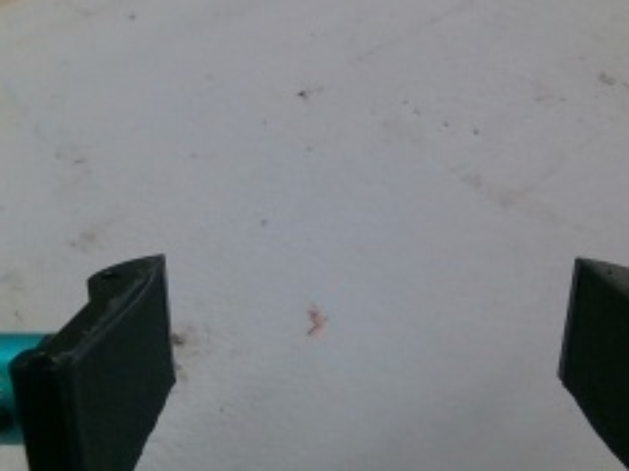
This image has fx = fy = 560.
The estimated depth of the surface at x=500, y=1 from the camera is 13.8 inches.
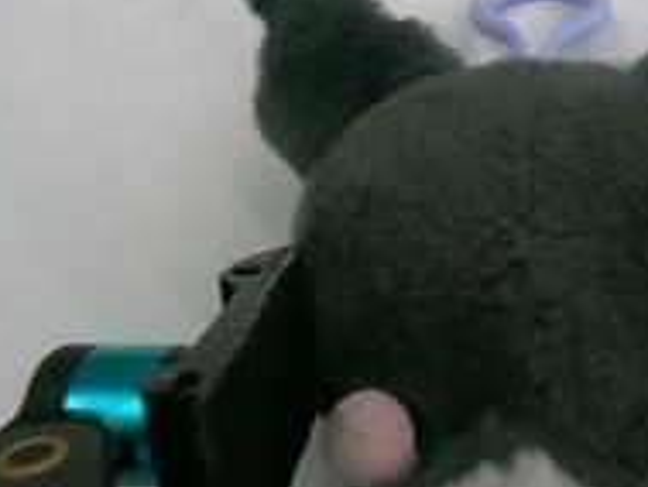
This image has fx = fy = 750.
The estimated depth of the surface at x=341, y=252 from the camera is 3.1 inches.
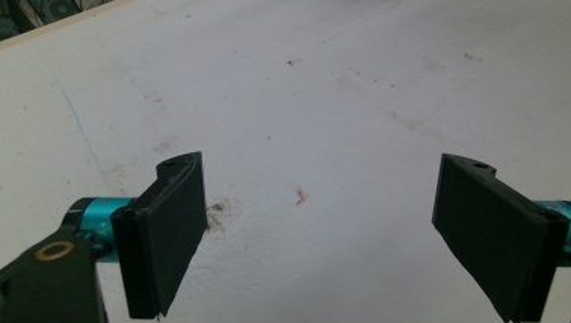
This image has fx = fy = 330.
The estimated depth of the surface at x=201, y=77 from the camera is 11.3 inches.
